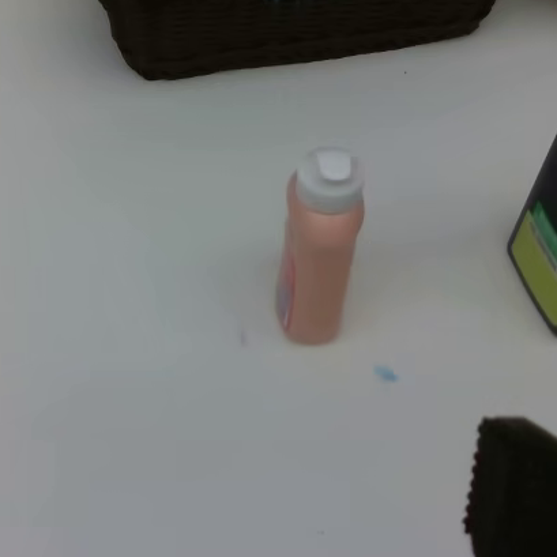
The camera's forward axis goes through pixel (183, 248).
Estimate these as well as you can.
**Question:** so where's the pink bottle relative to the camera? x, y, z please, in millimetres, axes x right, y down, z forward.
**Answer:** (59, -25, 342)

